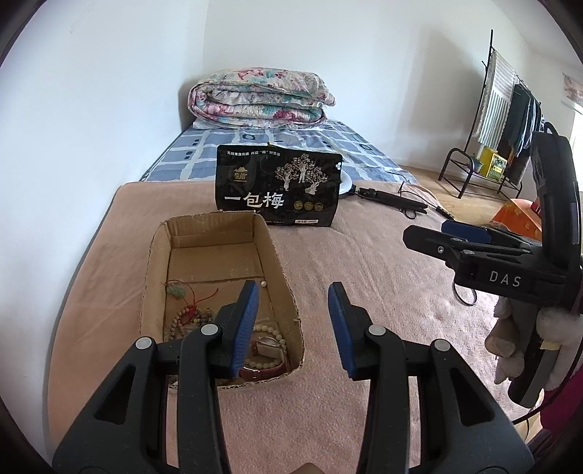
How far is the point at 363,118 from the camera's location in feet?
5.14

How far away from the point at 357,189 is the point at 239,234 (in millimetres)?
375

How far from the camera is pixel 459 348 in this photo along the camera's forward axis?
255mm

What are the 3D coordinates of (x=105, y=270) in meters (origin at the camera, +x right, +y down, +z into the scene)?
(-0.326, 0.070, 0.286)

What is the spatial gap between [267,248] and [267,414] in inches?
9.00

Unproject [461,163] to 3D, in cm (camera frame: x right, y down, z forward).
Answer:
(161.3, -63.8, 162.8)

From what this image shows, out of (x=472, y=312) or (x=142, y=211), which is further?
(x=142, y=211)

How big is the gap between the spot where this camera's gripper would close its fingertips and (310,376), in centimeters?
17.4

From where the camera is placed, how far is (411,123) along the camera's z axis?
1620mm

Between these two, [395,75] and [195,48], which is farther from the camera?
[395,75]

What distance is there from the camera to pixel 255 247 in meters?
0.38

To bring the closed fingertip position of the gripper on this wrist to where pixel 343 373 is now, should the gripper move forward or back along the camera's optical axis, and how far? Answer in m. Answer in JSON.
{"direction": "forward", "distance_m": 0.102}

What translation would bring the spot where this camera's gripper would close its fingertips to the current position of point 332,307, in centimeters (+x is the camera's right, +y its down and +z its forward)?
(1.9, 0.1, -3.1)

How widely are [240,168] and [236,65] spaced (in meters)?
1.28

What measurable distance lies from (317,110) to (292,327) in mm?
1105

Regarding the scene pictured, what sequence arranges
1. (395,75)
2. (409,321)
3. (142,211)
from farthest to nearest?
(395,75), (142,211), (409,321)

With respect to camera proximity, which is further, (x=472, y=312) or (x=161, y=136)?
(x=161, y=136)

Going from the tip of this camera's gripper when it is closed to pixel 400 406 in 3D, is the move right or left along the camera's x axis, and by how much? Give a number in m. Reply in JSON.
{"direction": "right", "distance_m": 0.029}

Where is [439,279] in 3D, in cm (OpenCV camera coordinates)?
(29.7, 10.0, 37.4)

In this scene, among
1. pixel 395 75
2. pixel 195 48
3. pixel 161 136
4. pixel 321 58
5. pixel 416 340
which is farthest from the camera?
pixel 395 75

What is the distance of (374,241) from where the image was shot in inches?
17.47

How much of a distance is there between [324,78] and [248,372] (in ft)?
5.54

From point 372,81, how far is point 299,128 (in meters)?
0.87

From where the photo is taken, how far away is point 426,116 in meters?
1.58

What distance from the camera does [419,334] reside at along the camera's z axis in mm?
280

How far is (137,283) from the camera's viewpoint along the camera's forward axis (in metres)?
0.29

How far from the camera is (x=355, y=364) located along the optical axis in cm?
6.1
